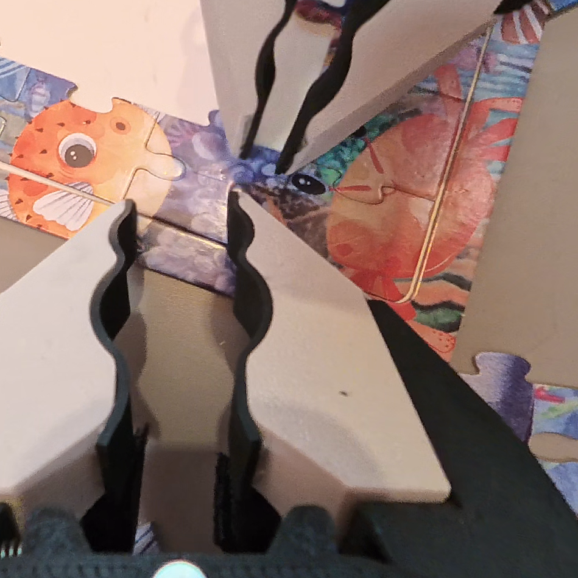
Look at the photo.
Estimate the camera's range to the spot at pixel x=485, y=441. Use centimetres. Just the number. 7.7
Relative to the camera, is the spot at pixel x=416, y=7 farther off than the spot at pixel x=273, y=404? Yes.
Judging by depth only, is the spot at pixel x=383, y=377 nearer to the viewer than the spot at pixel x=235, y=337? Yes.
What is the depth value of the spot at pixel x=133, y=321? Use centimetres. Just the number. 14.7
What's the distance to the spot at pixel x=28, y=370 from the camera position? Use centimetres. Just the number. 7.3
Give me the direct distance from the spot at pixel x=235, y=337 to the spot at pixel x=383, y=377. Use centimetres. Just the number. 7.5
